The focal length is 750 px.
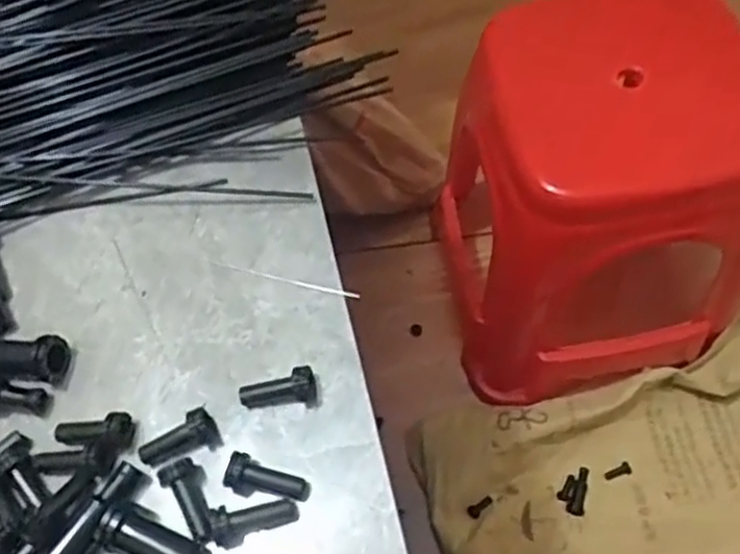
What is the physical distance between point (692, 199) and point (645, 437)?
0.51 m

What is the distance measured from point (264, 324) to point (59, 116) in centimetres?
18.8

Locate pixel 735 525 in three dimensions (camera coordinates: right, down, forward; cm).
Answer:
(52.1, 35.5, 107.6)

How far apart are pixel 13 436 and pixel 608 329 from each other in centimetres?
88.8

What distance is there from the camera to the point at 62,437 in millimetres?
386

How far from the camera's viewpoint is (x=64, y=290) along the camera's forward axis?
17.22 inches

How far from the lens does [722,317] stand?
1113 millimetres

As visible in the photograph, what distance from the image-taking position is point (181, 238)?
0.44 metres

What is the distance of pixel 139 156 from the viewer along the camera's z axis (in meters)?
0.46

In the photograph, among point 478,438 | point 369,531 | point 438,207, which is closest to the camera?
point 369,531

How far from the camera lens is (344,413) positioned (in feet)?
1.26

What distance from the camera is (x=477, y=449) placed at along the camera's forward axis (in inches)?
44.57

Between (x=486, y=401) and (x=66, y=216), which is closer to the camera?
(x=66, y=216)

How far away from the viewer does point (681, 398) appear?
120.1 centimetres

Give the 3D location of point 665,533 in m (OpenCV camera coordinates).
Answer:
(0.425, 0.370, 1.086)

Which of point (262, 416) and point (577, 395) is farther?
point (577, 395)

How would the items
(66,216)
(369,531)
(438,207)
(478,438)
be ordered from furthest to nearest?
(438,207) > (478,438) > (66,216) > (369,531)

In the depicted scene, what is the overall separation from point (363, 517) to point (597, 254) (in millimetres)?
617

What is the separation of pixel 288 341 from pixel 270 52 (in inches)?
7.34

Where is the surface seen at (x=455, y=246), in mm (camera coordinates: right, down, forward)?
(156, -56, 1372)

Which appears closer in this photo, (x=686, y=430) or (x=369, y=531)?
(x=369, y=531)

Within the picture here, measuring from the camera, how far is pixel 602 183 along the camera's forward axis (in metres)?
1.14

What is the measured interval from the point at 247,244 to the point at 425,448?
2.538 ft
